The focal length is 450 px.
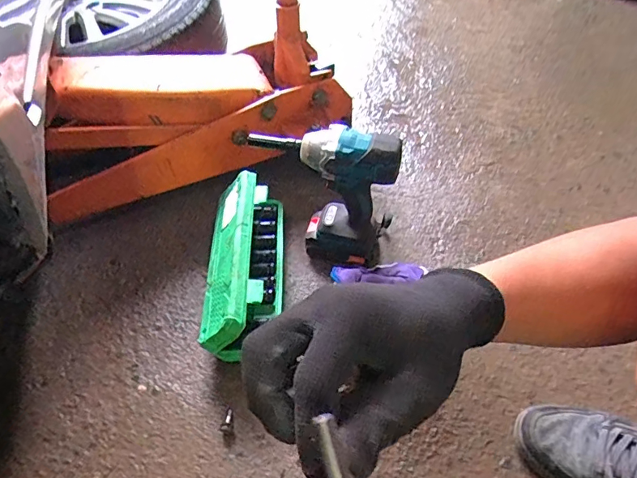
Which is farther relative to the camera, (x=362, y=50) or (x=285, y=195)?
(x=362, y=50)

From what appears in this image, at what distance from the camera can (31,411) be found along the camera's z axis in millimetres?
622

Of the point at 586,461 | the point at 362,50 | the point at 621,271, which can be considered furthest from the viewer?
the point at 362,50

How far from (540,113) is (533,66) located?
0.646 ft

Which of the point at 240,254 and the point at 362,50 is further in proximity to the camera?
the point at 362,50

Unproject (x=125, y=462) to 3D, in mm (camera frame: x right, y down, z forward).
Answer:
(-245, 283, 577)

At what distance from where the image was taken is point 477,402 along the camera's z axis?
60.4 centimetres

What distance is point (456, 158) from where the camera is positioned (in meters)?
0.89

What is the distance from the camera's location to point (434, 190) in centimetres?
83.1

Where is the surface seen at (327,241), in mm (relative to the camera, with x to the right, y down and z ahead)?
(15, 3, 710)

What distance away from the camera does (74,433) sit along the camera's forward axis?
0.60m

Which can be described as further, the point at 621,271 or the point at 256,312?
the point at 256,312

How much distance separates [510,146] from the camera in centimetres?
89.0

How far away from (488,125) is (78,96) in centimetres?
74.6

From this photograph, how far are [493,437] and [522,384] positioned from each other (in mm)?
85

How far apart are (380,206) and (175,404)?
18.06 inches

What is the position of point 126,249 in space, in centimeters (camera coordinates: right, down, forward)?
(-33.2, 1.7, 78.4)

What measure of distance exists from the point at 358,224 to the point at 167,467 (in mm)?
412

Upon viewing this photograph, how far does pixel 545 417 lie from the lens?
552 millimetres

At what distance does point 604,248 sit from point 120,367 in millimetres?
615

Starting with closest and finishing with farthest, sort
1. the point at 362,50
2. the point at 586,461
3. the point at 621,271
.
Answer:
the point at 621,271 < the point at 586,461 < the point at 362,50

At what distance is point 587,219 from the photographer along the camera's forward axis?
2.579 ft

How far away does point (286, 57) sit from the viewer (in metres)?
0.79
